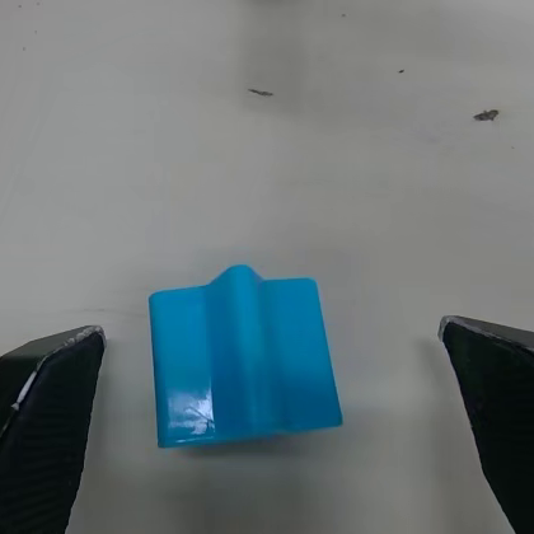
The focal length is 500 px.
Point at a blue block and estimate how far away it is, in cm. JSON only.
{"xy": [242, 359], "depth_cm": 8.4}
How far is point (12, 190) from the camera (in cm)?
11.8
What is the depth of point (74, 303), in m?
0.11
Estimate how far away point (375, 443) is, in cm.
9.9
